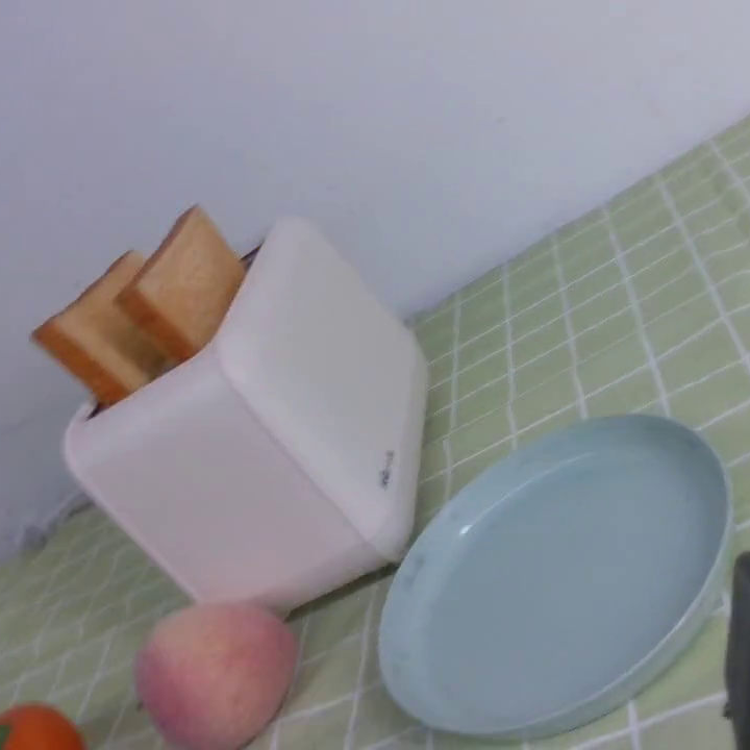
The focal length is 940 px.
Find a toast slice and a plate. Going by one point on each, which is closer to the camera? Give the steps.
Toast slice: pixel (89, 336), depth ≈ 48.8 cm
Plate: pixel (555, 590), depth ≈ 44.0 cm
Compare the depths: 44.0 < 48.8
Closer: plate
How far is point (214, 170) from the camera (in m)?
0.818
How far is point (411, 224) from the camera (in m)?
0.840
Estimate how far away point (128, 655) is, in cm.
66.4
